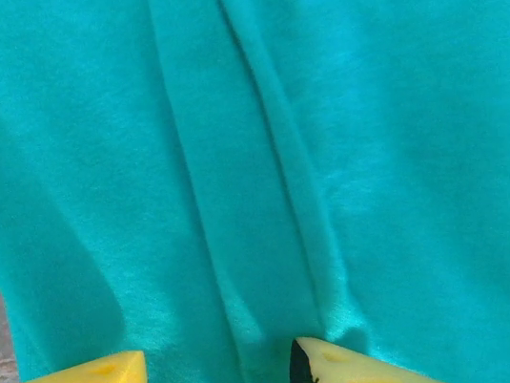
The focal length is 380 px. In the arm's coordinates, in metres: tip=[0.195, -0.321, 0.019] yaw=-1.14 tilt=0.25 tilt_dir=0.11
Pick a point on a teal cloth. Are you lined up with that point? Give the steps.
Teal cloth: at (198, 134)
Where the gripper would land: (216, 356)
Error right in the picture: about -0.002 m
Error up in the picture: about 0.055 m
Picture right, in the arm's axes = (cos(yaw), sin(yaw)) = (cos(-1.14), sin(-1.14)) = (0.418, -0.909)
Picture up, in the arm's axes = (-sin(yaw), cos(yaw)) = (0.909, 0.418)
Move = error right * picture right + error up * picture up = -0.002 * (0.418, -0.909) + 0.055 * (0.909, 0.418) = (0.049, 0.025) m
New position = tip + move = (0.195, -0.321) + (0.049, 0.025) = (0.244, -0.296) m
Length of the move = sqrt(0.049^2 + 0.025^2) = 0.055 m
Lined up (within 0.02 m)? 0.055 >= 0.02, so no
